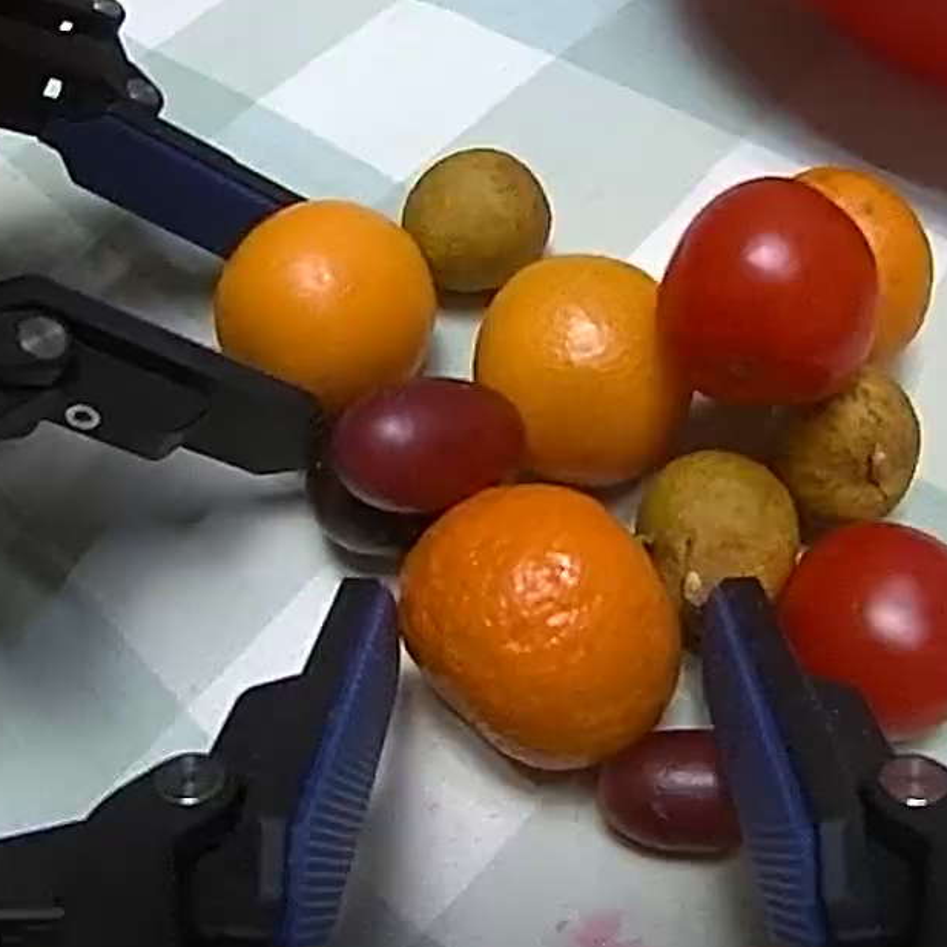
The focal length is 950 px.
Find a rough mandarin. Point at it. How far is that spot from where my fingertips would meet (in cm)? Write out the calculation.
Where the fingertips would meet: pixel (556, 624), depth ≈ 12.9 cm
Rough mandarin: pixel (544, 619), depth ≈ 11.4 cm
Forward = object depth - fingertip depth = 11.4 - 12.9 = -1.5 cm
Right of the fingertips ≈ -0.2 cm
Down from the fingertips ≈ -0.5 cm
Distance = sqrt(forward^2 + right^2 + down^2) = sqrt((-1.5)^2 + (-0.2)^2 + (-0.5)^2) = 1.6 cm
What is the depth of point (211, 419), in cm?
13.6
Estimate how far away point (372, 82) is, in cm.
22.6
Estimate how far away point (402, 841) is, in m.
0.127
